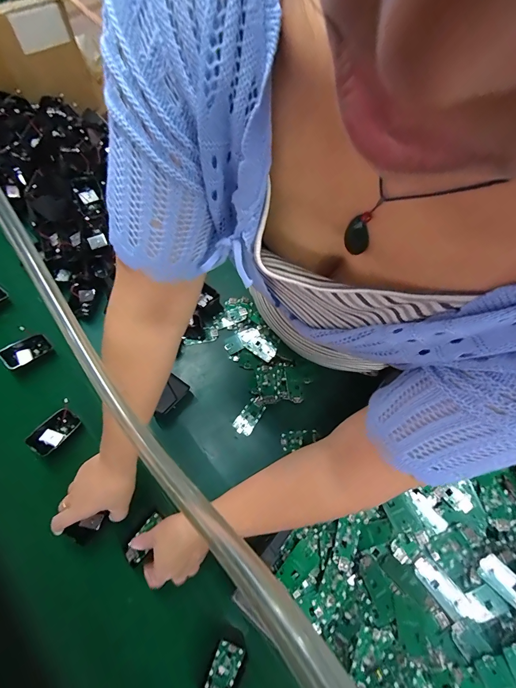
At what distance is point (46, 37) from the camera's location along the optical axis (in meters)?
0.674

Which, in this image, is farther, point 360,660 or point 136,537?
point 136,537

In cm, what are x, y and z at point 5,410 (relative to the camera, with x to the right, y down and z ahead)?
(-105.8, 27.7, 133.7)

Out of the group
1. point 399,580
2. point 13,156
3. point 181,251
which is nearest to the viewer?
point 181,251

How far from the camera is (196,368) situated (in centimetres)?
55.8

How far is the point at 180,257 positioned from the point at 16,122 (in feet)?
2.192

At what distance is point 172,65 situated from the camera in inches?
6.51

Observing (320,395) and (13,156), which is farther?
(13,156)

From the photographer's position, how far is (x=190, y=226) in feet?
0.782

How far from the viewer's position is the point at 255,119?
166 millimetres

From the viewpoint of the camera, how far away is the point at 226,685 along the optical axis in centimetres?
38.1

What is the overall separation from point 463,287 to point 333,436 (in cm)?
19.8

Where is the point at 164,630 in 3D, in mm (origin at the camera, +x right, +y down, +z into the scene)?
(-209, 642, 715)

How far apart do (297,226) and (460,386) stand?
0.512 feet

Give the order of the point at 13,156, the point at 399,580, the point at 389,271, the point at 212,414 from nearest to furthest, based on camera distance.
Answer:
the point at 389,271 < the point at 399,580 < the point at 212,414 < the point at 13,156

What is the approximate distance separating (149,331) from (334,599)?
386 millimetres

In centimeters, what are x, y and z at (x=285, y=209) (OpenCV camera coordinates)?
(2.0, -9.9, 23.4)

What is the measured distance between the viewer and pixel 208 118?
174 mm

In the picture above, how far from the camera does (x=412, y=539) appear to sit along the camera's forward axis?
1.385ft

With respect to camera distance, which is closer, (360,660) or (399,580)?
(360,660)

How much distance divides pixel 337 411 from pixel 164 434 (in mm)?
284

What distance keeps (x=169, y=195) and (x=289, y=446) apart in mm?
407

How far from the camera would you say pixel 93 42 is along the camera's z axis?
1.333 m
